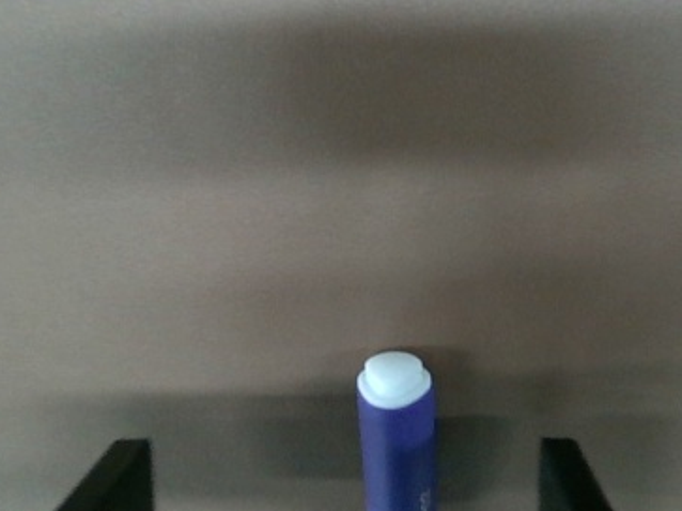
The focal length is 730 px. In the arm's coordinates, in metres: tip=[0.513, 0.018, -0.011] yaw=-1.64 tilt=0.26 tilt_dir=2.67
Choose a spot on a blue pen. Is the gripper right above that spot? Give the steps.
Blue pen: pixel (399, 498)
Spot straight below the gripper: (345, 461)
Gap right in the picture ≈ 0.014 m
Gap up in the picture ≈ 0.002 m
Picture right, in the arm's axes = (cos(yaw), sin(yaw)) = (cos(-1.64), sin(-1.64)) = (-0.069, -0.998)
Picture up, in the arm's axes = (-sin(yaw), cos(yaw)) = (0.998, -0.069)
Move = gap right · picture right + gap up · picture up = 0.014 · (-0.069, -0.998) + 0.002 · (0.998, -0.069) = (0.001, -0.014) m
Target = tip + move = (0.513, 0.018) + (0.001, -0.014) = (0.514, 0.004) m
Length of the move = √(0.001² + (-0.014)²) = 0.014 m
Lined up (within 0.02 m)? 0.014 < 0.02, so yes
